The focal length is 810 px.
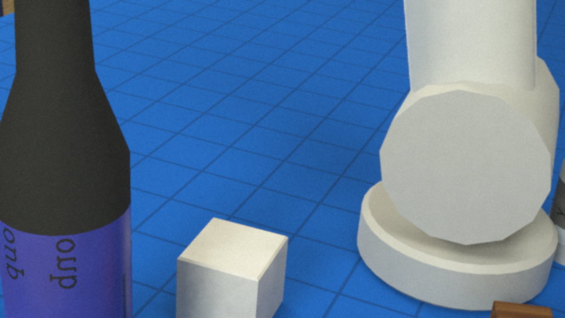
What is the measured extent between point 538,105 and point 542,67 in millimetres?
61

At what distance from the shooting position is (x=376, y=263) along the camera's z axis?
52.2cm

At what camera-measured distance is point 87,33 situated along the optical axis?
327 mm

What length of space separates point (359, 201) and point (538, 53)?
451mm

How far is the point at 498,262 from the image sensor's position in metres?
0.49

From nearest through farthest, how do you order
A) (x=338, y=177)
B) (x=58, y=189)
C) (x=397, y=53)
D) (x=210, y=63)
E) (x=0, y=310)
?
1. (x=58, y=189)
2. (x=0, y=310)
3. (x=338, y=177)
4. (x=210, y=63)
5. (x=397, y=53)

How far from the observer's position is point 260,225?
576mm

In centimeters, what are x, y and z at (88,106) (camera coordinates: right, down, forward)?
(-8.0, -2.1, 33.3)

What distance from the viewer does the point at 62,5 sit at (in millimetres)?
313

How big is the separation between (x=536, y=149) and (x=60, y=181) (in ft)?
0.86

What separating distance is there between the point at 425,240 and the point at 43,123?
26.9 cm

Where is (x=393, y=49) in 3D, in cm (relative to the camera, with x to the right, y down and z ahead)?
(12.9, -12.7, 93.7)

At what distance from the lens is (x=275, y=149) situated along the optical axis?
0.69 m

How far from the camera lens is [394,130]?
47.5 cm

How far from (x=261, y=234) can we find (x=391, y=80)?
0.41 metres

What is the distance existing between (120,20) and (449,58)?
0.58 metres

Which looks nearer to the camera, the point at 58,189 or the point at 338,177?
the point at 58,189

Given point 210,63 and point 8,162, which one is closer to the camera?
point 8,162

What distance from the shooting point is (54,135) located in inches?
12.88

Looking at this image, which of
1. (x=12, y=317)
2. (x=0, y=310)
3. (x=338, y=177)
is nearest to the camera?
(x=12, y=317)

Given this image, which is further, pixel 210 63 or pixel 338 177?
pixel 210 63

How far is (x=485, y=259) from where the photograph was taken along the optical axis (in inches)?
19.48

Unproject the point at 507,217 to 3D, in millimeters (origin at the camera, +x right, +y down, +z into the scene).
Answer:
(132, 35, 474)
